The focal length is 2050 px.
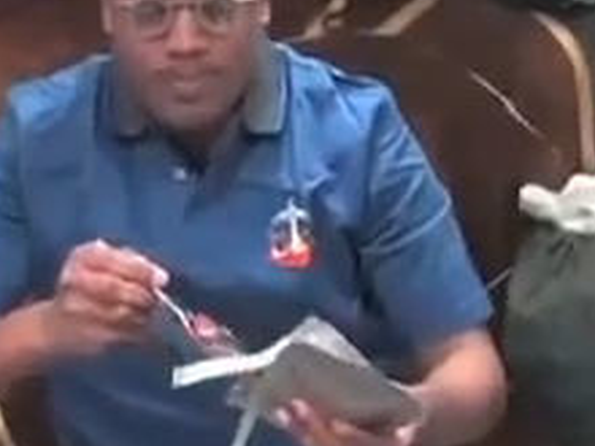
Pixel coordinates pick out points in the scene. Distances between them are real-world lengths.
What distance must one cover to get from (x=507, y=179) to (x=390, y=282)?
479mm

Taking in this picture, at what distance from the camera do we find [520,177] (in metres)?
2.34

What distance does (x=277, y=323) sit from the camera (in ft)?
6.27

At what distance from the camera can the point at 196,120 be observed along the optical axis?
1.86 meters

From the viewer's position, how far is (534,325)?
2.23 metres

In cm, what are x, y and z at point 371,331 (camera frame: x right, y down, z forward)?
(7, 10, 196)

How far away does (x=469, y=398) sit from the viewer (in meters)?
1.84

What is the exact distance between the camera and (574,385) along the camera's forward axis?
7.25 feet

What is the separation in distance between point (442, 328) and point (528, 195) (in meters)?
0.46

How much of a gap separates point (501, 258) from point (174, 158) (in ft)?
1.96

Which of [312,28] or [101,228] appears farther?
[312,28]

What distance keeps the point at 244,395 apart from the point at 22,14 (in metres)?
0.76

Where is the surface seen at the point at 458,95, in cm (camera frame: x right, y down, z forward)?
(18, -15, 234)

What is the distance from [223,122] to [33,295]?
0.82ft

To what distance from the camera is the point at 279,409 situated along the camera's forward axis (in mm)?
1702

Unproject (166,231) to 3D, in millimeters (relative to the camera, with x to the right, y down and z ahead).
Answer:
(-120, 7, 1893)

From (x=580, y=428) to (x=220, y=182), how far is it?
59 centimetres

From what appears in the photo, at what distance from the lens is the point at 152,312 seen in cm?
172

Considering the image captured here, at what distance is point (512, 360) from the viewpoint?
7.40 feet

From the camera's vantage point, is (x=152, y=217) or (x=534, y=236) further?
(x=534, y=236)

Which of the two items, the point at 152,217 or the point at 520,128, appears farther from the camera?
the point at 520,128
